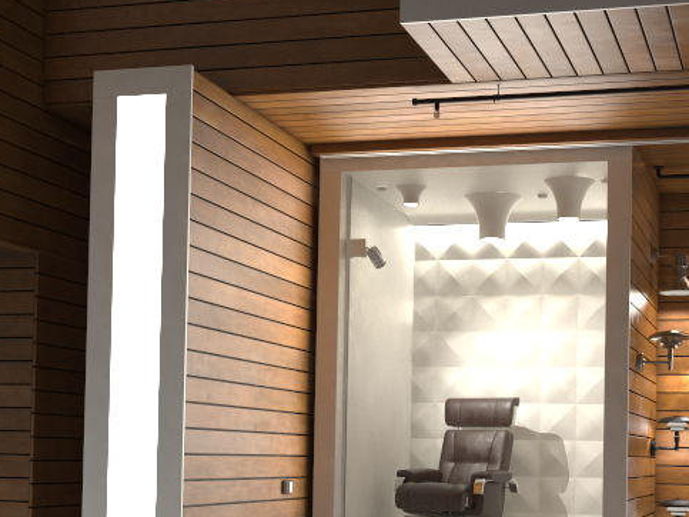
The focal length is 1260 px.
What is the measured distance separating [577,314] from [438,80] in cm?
308

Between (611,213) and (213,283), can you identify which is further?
(611,213)

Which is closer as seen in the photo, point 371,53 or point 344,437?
point 371,53

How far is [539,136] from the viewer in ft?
25.4

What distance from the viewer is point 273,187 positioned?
7716mm

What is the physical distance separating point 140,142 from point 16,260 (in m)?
1.26

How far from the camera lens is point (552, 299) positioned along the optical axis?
9407 mm

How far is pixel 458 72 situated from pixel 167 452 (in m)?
2.44

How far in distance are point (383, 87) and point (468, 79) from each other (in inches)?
19.4

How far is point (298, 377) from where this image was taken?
26.2 feet

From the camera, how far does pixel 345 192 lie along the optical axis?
8.39 metres

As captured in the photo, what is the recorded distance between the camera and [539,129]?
7639mm

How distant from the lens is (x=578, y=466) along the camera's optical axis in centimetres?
915

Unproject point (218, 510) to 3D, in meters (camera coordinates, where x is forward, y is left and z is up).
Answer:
(6.83, 0.68, -1.36)

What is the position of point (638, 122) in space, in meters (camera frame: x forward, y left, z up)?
(7.40, -1.71, 0.79)

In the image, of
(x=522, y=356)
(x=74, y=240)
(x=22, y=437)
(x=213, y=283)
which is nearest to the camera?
(x=213, y=283)

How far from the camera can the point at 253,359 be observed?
734 centimetres

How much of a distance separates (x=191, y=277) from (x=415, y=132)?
6.23ft

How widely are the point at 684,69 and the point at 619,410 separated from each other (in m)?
2.13

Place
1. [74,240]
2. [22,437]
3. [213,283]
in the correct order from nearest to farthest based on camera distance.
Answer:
1. [213,283]
2. [22,437]
3. [74,240]

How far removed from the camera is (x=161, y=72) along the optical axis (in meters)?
6.83

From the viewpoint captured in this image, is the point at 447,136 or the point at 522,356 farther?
the point at 522,356

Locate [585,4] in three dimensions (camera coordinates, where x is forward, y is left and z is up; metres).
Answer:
(5.65, -1.06, 1.10)
